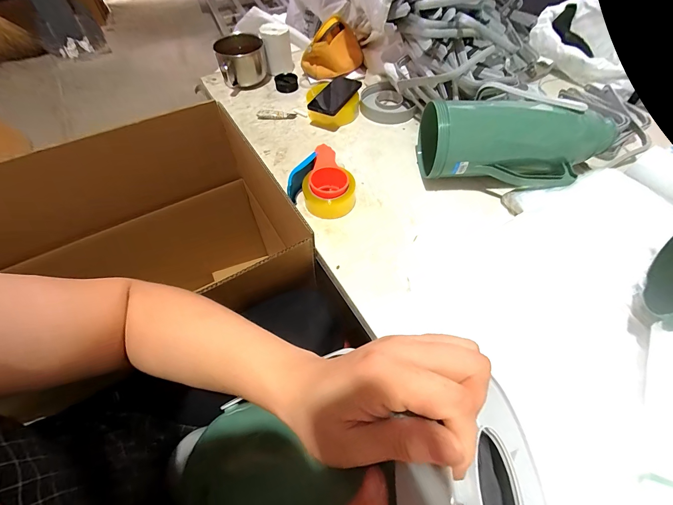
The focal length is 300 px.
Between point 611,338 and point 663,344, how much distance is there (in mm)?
52

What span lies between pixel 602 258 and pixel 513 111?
303mm

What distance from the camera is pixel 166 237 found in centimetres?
93.8

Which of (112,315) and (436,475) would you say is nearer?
(436,475)

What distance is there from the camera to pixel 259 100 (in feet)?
2.849

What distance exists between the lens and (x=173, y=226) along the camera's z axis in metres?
0.935

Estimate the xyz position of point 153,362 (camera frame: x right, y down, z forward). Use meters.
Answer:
(-0.167, 0.101, 0.274)

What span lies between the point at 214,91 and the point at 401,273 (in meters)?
0.802

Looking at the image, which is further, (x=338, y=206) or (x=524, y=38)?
(x=524, y=38)

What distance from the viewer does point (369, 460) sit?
164mm

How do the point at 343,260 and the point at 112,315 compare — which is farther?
the point at 343,260

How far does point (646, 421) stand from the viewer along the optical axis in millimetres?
369

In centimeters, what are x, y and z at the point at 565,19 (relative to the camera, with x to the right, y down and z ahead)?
(76.4, -77.9, 100.2)

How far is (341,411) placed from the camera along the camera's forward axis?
16.9 centimetres

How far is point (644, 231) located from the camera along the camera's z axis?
500 mm

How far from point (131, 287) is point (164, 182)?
73.8cm

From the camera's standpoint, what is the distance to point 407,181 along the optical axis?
68.1cm

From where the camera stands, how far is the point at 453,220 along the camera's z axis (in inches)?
23.73

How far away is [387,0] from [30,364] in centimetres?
88.4

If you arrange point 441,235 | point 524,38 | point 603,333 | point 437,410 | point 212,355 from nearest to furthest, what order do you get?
point 437,410 < point 212,355 < point 603,333 < point 441,235 < point 524,38

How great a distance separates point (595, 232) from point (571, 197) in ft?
0.273

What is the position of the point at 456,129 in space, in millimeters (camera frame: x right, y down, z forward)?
(232, -238, 581)

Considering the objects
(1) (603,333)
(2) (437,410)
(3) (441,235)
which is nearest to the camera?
(2) (437,410)
